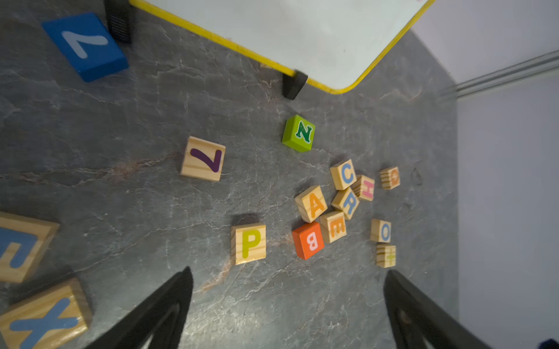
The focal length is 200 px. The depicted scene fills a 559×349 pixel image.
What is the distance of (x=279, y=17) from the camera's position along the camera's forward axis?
0.165 meters

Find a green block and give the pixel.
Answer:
[298,132]

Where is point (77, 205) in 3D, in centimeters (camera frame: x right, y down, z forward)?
(-13.4, 2.1, 12.9)

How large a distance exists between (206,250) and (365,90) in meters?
0.309

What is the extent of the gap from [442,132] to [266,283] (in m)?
0.550

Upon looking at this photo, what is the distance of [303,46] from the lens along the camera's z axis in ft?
0.610

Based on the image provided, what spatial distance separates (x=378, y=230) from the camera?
0.291m

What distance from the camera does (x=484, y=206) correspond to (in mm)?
504

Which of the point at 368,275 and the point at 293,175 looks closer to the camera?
the point at 293,175

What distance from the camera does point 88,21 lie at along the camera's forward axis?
0.129 m

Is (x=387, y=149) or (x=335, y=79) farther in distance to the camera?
(x=387, y=149)

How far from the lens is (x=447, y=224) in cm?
47.4

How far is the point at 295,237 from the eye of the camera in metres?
0.216

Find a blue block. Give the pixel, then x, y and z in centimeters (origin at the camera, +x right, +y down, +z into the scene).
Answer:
(86,45), at (-12.7, -7.7, 12.7)

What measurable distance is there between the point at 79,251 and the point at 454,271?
2.277ft

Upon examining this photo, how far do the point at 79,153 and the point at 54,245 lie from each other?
0.056 meters

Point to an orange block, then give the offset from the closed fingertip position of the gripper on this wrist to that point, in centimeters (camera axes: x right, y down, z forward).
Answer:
(308,240), offset (3.1, 2.0, 11.9)

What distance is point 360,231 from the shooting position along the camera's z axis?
0.945 feet

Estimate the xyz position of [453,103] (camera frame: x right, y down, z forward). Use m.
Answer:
(0.495, -0.183, 0.558)

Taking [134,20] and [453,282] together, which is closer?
[134,20]
